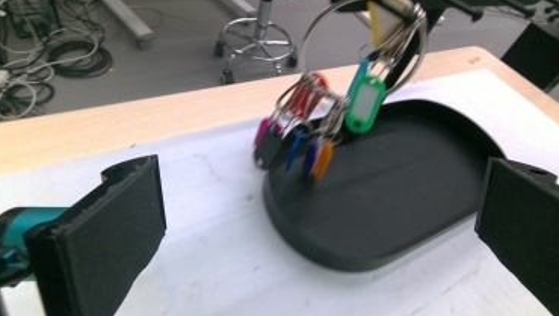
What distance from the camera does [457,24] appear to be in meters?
2.376

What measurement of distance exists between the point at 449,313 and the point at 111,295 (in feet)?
0.947

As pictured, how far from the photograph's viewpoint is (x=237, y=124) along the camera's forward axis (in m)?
0.359

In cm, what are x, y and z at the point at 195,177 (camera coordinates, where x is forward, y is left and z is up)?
(30.6, 7.7, -1.8)

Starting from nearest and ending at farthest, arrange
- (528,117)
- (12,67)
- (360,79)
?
1. (360,79)
2. (528,117)
3. (12,67)

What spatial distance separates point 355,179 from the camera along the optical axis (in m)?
0.343

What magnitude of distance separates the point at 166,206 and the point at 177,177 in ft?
0.101

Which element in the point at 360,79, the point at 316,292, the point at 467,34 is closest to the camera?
the point at 360,79

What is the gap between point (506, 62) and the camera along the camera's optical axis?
1.908 metres

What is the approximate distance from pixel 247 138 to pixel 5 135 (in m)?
0.222

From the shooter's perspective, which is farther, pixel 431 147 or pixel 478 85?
pixel 478 85

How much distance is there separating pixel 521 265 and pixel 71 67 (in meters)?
1.495

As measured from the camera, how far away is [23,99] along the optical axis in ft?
3.653

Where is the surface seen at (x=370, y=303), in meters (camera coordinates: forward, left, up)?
(0.264, -0.074, -0.117)

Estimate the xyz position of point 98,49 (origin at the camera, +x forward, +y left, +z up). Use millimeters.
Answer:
(1339, 736, 445)

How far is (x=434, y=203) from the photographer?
345mm

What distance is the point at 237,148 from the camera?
0.338 m

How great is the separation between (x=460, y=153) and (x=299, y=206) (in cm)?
23.6

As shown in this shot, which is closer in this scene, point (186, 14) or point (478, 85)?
point (478, 85)

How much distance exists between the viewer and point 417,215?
1.083 ft

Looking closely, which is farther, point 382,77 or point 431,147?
point 431,147

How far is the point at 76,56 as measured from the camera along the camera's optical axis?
4.214 feet
